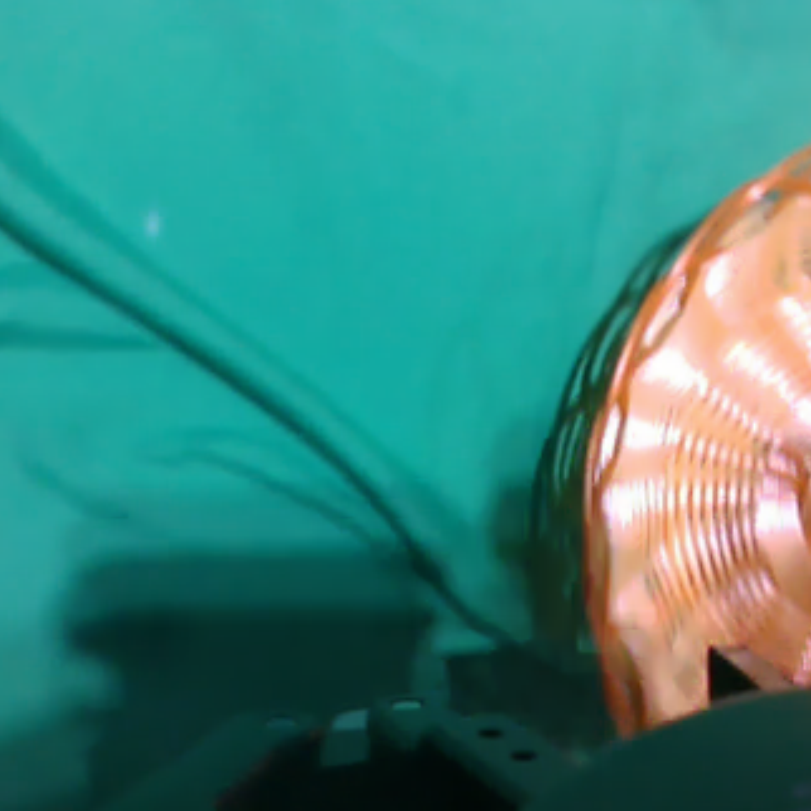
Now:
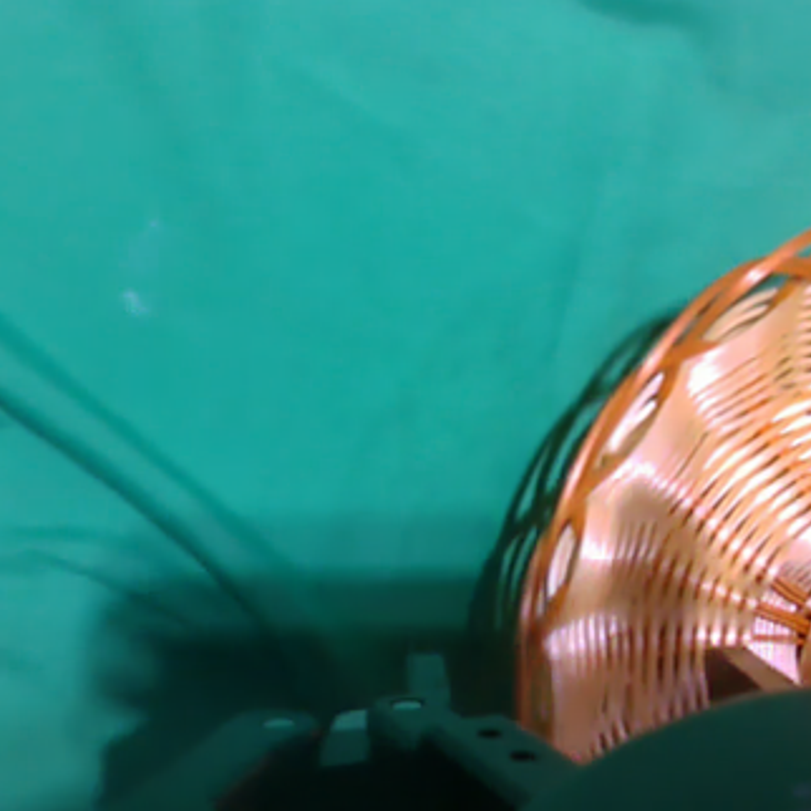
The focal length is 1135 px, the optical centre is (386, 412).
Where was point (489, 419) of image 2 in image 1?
[542, 324]
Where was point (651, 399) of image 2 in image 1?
[675, 301]
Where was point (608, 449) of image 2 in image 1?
[643, 345]
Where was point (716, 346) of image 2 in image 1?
[726, 253]
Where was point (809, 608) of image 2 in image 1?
[807, 469]
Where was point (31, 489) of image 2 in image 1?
[181, 398]
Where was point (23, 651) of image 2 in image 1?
[184, 527]
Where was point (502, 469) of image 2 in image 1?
[554, 365]
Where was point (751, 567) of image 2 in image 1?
[760, 437]
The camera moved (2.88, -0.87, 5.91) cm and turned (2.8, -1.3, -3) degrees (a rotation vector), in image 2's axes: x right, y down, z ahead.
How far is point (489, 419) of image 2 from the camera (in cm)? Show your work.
In image 1: (542, 324)
Lens distortion: small
With the camera's turn undone = (542, 324) rotated by (-2.8, 1.3, 3) degrees = (571, 388)
Parallax in x = 571 - 489 = 82 px
Pixels from centre = 571 - 386 = 185 px
Depth = (focal length * move right - pixels from centre * move ahead) / parallax = (1135 * 2.88 - 185 * 5.91) / 82 = (3268.8 - 1093.35) / 82 = 2175.45 / 82 = 26.5 cm
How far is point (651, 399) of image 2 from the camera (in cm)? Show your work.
In image 1: (675, 301)
Lens distortion: small
With the camera's turn undone = (675, 301) rotated by (-2.8, 1.3, 3) degrees = (706, 372)
Parallax in x = 706 - 651 = 55 px
Pixels from centre = 706 - 386 = 320 px
Depth = (focal length * move right - pixels from centre * move ahead) / parallax = (1135 * 2.88 - 320 * 5.91) / 55 = (3268.8 - 1891.2) / 55 = 1377.6 / 55 = 25.0 cm
